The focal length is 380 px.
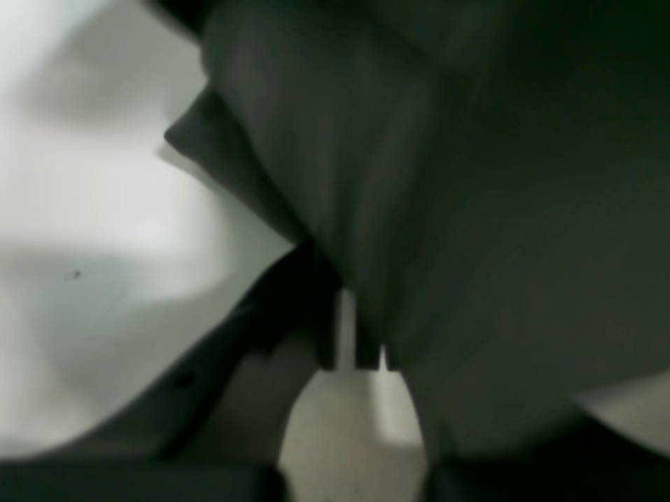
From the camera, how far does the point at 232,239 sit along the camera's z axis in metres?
0.12

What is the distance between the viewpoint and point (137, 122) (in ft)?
0.41

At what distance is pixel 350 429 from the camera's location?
0.12 meters

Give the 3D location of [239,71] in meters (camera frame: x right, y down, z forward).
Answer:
(-0.029, -0.056, 0.120)

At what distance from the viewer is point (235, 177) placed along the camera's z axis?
120 mm

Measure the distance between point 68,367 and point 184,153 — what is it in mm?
76

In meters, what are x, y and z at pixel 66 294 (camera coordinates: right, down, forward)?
(-0.083, 0.014, 0.123)

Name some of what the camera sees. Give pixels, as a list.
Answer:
- t-shirt (498,210)

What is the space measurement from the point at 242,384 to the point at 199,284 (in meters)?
0.06

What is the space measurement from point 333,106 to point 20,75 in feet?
0.33

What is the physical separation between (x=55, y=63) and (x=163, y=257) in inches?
2.80

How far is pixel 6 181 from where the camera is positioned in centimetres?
12.6

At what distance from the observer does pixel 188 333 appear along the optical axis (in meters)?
0.12

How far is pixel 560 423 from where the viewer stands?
0.05 meters

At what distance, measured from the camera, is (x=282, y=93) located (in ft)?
0.39
